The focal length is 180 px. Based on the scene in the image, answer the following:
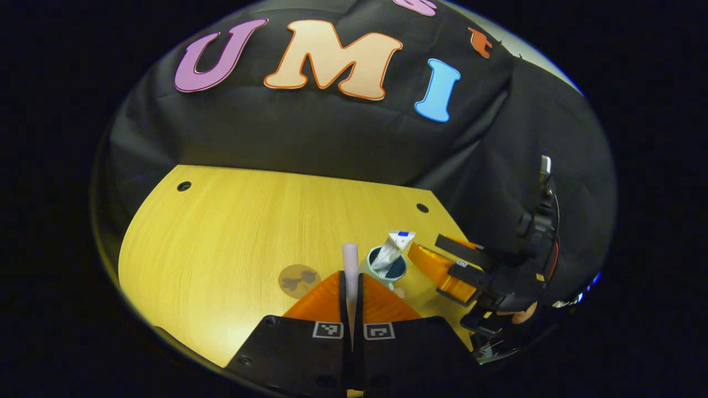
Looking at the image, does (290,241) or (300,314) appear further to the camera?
(290,241)

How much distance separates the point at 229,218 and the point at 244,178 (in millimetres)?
201

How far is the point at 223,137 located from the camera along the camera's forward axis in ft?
1.332

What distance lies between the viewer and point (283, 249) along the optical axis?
0.381 metres

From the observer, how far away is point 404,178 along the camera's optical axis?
0.771 metres

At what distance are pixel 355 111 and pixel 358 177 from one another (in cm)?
29.7

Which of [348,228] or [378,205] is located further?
[378,205]

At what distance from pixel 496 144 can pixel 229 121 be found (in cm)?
103.7

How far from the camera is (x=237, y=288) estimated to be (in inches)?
10.02

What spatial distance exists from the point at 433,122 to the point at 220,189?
2.607 feet

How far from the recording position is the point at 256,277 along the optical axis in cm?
29.5

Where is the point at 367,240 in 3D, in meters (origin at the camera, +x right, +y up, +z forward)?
(0.039, -0.124, 0.492)

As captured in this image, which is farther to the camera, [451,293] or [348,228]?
[348,228]

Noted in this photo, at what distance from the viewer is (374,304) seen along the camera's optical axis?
92mm

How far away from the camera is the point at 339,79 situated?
0.387 meters

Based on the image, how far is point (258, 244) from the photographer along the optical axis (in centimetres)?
36.2

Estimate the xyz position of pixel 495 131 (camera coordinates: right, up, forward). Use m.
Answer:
(0.666, 0.378, 0.566)
